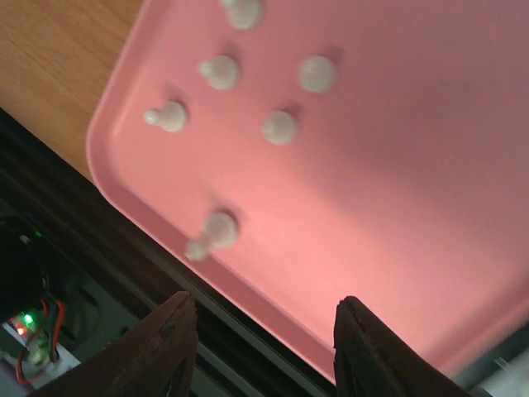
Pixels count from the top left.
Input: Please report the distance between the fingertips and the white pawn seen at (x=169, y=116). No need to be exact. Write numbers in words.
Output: Twelve centimetres
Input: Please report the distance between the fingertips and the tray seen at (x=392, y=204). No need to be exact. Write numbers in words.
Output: Nine centimetres
